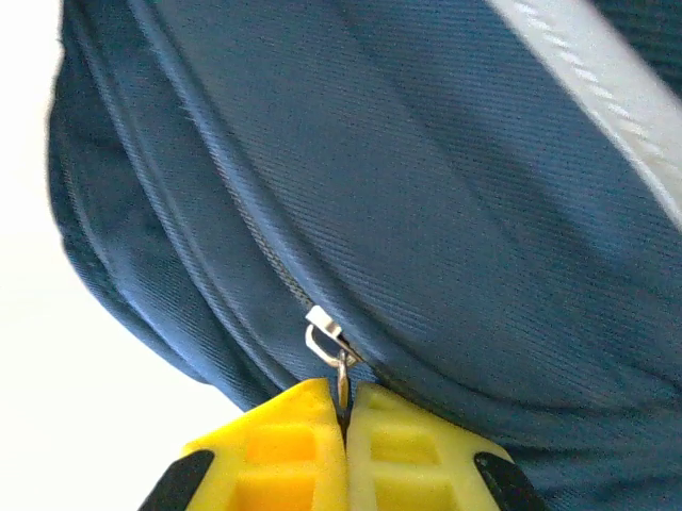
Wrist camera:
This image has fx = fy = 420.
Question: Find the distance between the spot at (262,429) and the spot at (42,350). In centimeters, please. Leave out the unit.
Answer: 24.2

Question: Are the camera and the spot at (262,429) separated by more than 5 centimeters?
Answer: Yep

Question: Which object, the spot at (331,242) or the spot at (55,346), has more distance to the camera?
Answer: spot at (55,346)

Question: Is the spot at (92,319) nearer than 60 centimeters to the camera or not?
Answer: Yep

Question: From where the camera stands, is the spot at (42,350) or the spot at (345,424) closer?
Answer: spot at (345,424)

